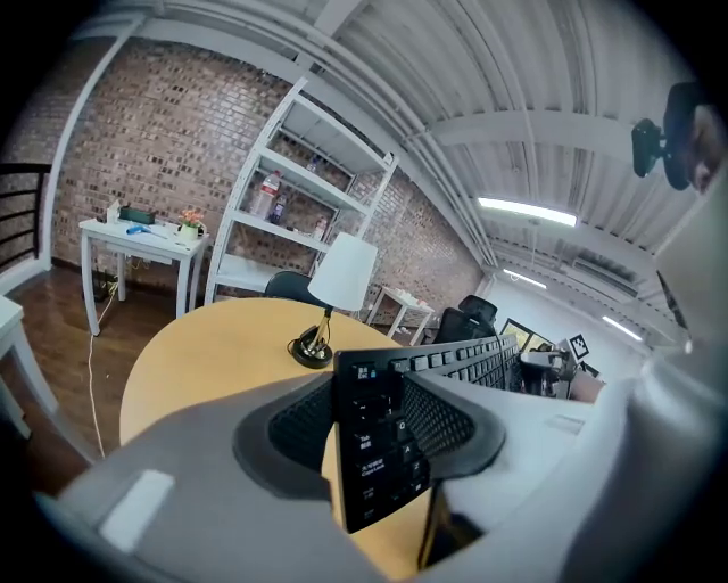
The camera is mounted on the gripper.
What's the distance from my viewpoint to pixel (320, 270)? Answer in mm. 430mm.
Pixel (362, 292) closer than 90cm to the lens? yes
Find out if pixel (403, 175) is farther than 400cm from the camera no
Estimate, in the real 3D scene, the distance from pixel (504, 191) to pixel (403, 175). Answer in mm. Straight line: 1665mm.
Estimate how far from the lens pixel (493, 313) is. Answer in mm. 1282mm or so.
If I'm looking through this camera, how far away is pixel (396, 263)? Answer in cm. Estimated at 271.2cm.
